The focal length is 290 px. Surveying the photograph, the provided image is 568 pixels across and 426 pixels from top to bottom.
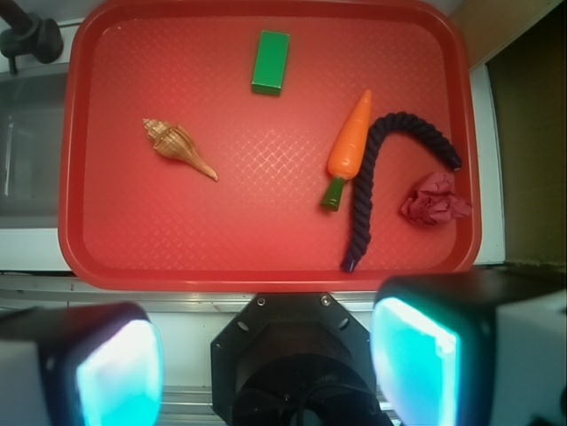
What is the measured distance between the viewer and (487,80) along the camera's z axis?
314mm

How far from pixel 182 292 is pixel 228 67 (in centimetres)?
23.1

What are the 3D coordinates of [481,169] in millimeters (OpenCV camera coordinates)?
(231, -52, 306)

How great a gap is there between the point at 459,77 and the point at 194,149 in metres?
0.282

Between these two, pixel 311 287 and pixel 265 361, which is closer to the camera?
pixel 265 361

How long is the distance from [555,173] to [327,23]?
0.268 meters

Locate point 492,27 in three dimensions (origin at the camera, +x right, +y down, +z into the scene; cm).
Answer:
(21.2, -18.0, 25.0)

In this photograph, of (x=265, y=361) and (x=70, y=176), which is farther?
(x=70, y=176)

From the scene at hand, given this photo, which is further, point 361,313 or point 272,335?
point 361,313

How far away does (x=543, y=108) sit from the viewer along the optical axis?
0.249 metres

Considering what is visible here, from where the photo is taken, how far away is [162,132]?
0.263 metres

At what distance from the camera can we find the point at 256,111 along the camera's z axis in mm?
294

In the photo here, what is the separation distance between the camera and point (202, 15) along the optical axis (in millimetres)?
300

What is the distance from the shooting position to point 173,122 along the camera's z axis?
0.956 feet

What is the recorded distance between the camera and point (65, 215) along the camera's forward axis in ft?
0.887

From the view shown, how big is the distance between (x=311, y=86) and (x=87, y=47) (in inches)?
9.48

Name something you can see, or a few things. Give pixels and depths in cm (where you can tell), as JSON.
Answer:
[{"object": "red paper", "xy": [434, 201], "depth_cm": 26.0}, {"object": "tray", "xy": [267, 267], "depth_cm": 28.5}, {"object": "rope", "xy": [363, 186]}]

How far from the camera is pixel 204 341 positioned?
286 millimetres
